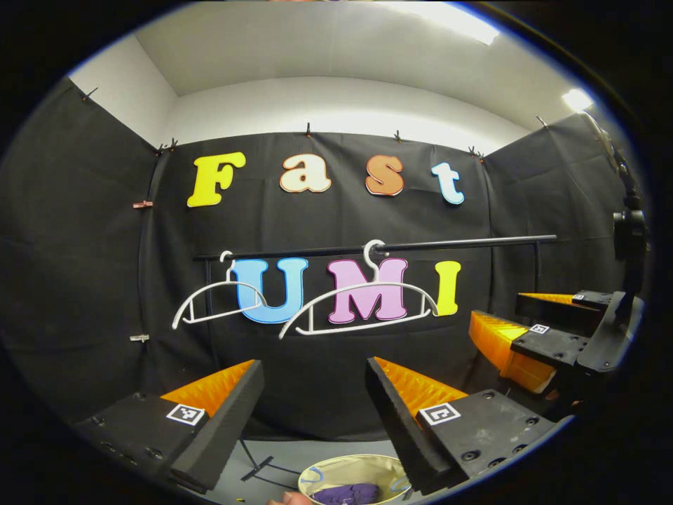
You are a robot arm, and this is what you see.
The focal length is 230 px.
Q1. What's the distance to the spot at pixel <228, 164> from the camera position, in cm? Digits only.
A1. 94.2

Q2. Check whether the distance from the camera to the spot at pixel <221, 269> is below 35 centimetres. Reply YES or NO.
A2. NO

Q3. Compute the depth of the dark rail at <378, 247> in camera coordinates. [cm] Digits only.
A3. 44.1

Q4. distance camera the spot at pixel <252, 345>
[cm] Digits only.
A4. 84.6

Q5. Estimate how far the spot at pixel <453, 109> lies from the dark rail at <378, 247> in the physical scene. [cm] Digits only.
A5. 167.8

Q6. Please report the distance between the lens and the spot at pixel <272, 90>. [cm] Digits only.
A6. 110.8

